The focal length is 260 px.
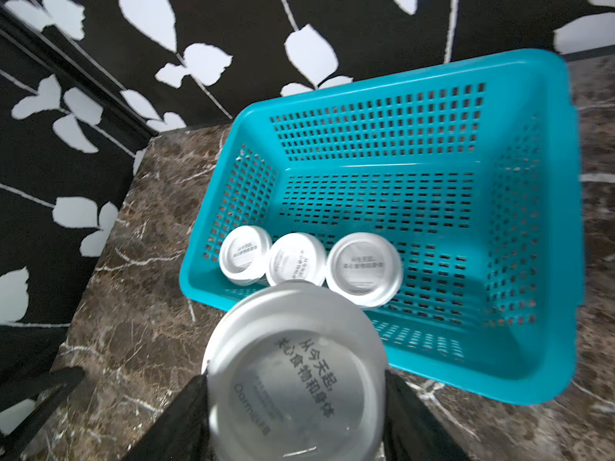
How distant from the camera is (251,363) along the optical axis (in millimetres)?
81

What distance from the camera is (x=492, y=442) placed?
0.763 feet

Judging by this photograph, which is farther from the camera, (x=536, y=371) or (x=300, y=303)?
(x=536, y=371)

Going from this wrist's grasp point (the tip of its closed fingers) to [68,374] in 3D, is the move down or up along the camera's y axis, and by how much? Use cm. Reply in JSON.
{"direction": "down", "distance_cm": 6.8}

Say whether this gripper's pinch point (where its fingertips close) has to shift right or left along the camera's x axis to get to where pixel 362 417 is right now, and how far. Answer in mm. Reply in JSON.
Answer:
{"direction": "right", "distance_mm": 22}

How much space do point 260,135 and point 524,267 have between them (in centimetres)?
33.8

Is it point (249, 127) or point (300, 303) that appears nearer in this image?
point (300, 303)

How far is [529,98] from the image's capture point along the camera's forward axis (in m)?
0.240

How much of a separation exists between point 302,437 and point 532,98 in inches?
11.75

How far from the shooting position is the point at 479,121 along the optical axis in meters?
0.284

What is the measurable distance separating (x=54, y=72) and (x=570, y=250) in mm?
879

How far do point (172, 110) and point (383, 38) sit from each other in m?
0.500

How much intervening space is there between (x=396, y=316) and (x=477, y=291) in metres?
0.083

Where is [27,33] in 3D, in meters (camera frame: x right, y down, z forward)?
(-0.560, -0.368, 0.493)

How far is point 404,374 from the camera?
0.274 m

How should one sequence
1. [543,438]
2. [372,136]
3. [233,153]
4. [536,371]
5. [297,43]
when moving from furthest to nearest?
[297,43], [233,153], [372,136], [543,438], [536,371]

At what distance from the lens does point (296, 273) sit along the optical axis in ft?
0.933

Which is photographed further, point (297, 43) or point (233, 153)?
point (297, 43)

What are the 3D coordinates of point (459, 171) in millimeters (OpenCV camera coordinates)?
(182, -65, 325)

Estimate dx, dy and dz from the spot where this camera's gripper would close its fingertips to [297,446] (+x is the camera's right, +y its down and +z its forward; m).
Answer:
(0.002, 0.010, -0.015)

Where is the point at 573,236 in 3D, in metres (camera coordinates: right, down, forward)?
(0.172, 0.004, 0.178)

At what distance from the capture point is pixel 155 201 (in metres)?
0.574

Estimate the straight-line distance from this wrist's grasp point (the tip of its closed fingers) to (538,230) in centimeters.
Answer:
20.6

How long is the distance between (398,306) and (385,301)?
0.224ft

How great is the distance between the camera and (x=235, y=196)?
366mm

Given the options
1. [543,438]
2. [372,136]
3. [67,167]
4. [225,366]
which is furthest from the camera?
[67,167]

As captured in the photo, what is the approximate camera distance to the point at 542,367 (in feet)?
0.526
